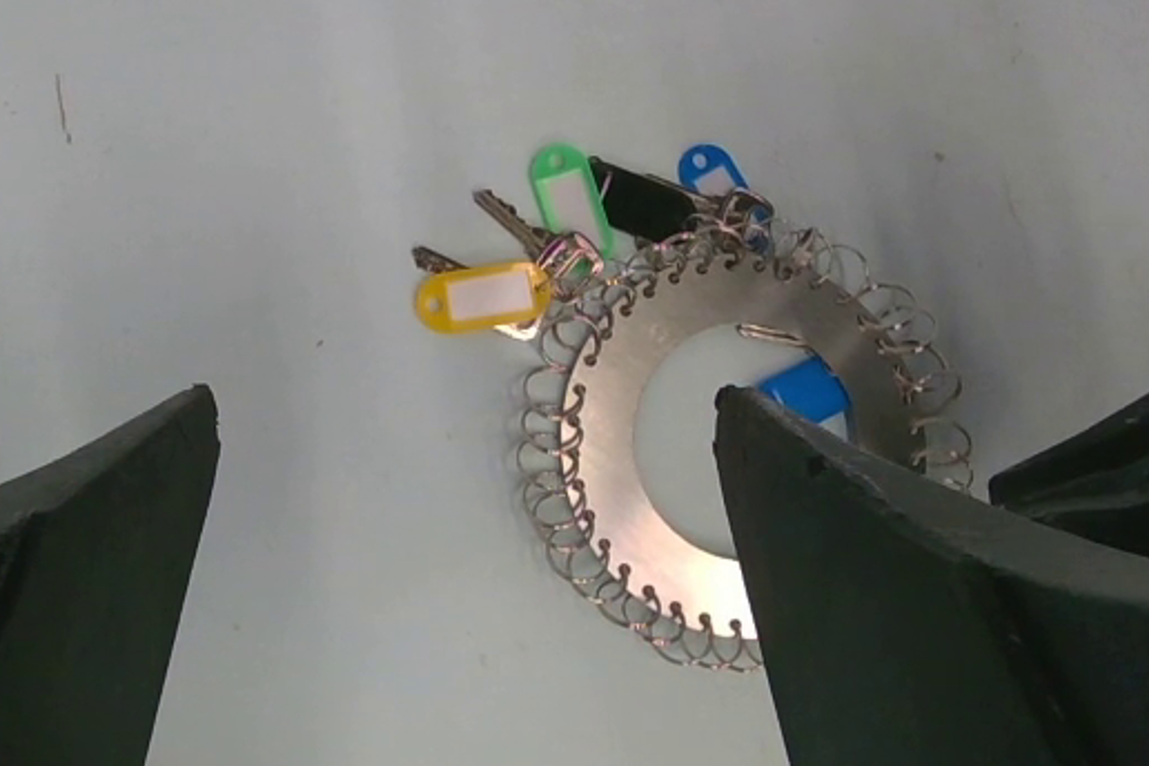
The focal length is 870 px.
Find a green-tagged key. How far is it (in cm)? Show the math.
Position in the image: (566, 192)
Edges: (542, 213), (597, 195)
Span in pixels = √((597 − 542)² + (213 − 195)²) = 58 px
True span ≈ 2.2 cm
Distance = focal length × true span / span in pixels = 870 × 2.2 / 58 = 33.0 cm
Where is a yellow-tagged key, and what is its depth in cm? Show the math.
Position in the image: (468, 301)
Edges: (416, 309), (548, 287)
Span in pixels = √((548 − 416)² + (309 − 287)²) = 134 px
True span ≈ 4.9 cm
Distance = focal length × true span / span in pixels = 870 × 4.9 / 134 = 31.8 cm
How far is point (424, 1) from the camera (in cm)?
33.7
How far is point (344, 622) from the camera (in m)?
0.30
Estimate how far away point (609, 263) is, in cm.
33.0
